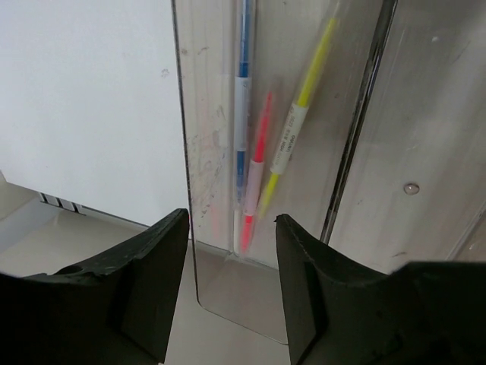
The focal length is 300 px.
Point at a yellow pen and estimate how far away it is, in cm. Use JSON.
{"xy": [296, 117], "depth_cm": 17.9}
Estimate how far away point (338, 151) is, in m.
0.181
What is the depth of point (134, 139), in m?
0.247
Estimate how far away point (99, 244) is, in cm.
35.6
